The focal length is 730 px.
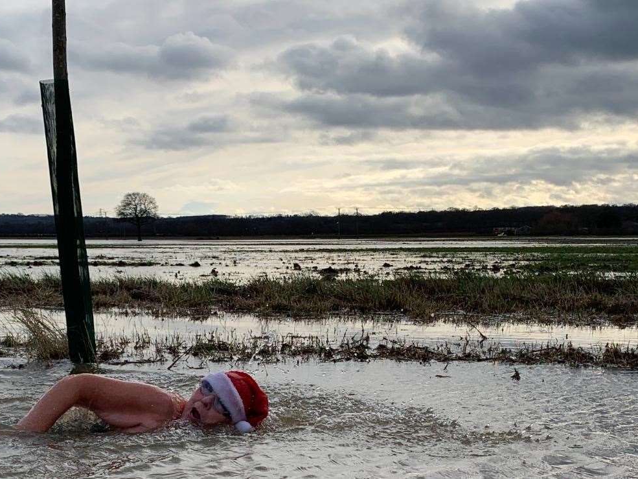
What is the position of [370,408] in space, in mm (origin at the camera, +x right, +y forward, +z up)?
(519, 7443, -1712)

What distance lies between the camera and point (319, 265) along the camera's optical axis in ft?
124

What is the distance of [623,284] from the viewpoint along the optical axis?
19.6 m

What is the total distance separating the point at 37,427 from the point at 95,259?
42537 mm

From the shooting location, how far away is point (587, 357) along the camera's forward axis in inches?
395

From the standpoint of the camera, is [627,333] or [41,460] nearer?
[41,460]

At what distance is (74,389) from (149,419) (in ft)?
2.39

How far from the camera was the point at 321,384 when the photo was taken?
8586 millimetres

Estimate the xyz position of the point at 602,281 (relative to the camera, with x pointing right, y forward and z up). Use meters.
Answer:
(7.75, 20.10, -1.15)

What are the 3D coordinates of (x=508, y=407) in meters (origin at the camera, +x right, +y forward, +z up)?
(1.92, 7.44, -1.70)

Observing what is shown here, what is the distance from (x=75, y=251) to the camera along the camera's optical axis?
9.84 metres

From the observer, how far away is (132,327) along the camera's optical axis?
46.2 ft

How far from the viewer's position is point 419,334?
42.9 ft

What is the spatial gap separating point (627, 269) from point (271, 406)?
84.2 feet

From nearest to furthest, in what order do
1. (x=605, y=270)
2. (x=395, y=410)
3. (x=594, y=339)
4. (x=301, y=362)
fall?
(x=395, y=410) < (x=301, y=362) < (x=594, y=339) < (x=605, y=270)

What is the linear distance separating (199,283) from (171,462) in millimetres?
17778

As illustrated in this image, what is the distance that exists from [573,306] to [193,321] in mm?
8488

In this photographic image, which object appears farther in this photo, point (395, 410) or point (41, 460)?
point (395, 410)

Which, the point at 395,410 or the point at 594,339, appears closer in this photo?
the point at 395,410

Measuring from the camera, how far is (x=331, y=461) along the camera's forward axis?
18.8ft

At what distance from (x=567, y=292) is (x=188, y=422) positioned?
13.3m

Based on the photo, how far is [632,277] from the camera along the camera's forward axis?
2193 centimetres

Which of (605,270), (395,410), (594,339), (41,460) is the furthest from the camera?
(605,270)
